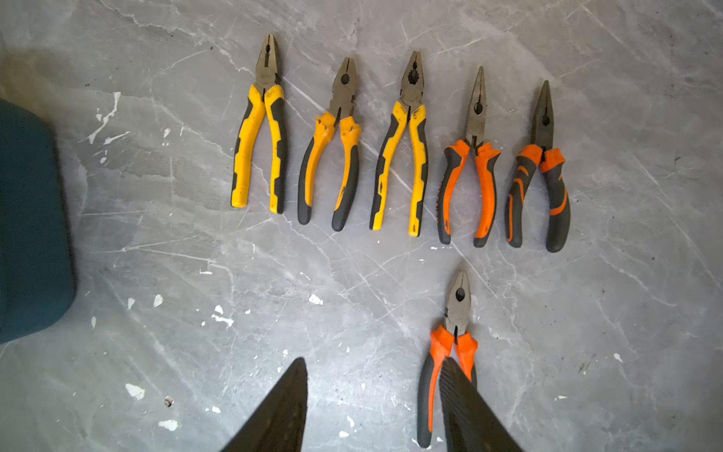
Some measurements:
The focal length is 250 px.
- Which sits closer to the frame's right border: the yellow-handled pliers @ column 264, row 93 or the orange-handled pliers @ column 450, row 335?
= the orange-handled pliers
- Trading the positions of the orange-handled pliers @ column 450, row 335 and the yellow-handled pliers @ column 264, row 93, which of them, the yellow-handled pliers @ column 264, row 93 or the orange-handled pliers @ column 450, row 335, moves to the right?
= the yellow-handled pliers
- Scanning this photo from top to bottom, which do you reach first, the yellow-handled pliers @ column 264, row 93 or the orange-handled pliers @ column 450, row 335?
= the yellow-handled pliers
